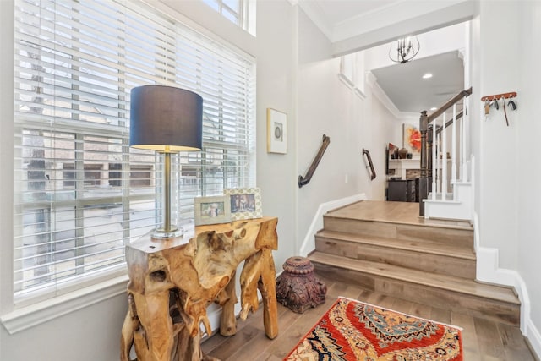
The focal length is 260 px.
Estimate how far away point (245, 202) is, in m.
1.673
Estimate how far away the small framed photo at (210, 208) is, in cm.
149.2
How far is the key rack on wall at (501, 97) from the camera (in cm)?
202.0
